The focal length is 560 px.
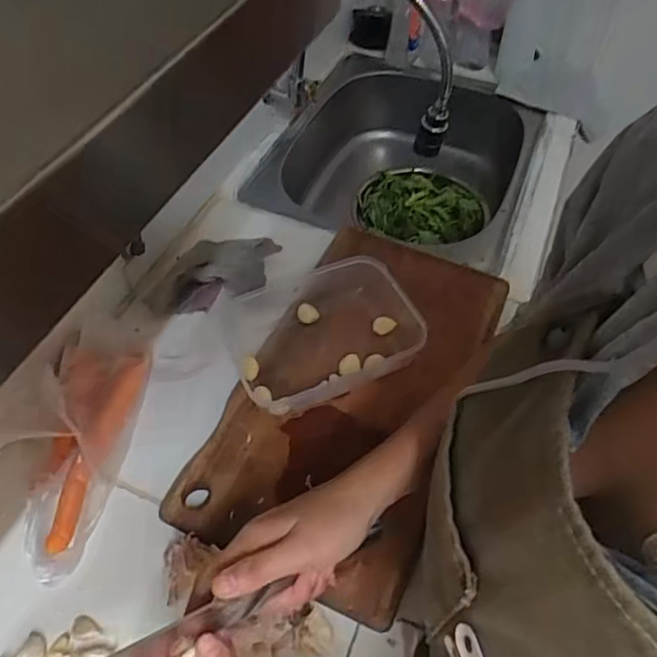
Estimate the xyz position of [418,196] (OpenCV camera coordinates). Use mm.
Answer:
(149, -219, 925)

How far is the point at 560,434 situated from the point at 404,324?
0.401 metres

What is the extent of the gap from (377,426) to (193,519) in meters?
0.196

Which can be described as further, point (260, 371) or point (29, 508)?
point (260, 371)

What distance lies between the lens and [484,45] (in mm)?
1053

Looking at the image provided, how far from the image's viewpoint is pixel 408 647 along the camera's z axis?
1.554 ft

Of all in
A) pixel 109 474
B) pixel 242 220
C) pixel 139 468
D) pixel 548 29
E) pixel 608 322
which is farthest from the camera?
pixel 548 29

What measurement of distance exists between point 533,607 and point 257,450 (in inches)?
13.25

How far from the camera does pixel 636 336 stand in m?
0.244

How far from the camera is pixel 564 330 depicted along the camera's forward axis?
11.90 inches

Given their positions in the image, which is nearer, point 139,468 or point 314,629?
point 314,629

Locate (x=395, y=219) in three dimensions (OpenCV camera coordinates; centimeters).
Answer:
(10.7, -17.5, 89.6)

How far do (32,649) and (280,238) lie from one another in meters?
0.506

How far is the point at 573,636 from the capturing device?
23.2 centimetres

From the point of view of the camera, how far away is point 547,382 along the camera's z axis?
26.9 cm

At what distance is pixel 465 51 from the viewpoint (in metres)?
1.046

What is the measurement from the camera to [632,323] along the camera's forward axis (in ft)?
0.837

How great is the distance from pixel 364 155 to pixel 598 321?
0.920 meters

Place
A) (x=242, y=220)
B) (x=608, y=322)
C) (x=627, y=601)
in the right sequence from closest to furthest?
1. (x=627, y=601)
2. (x=608, y=322)
3. (x=242, y=220)

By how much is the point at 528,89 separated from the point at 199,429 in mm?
881

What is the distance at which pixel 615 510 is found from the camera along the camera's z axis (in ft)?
0.848

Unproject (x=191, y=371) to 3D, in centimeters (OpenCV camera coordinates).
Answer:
(-15.6, 4.8, 63.8)

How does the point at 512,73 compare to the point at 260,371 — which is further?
the point at 512,73
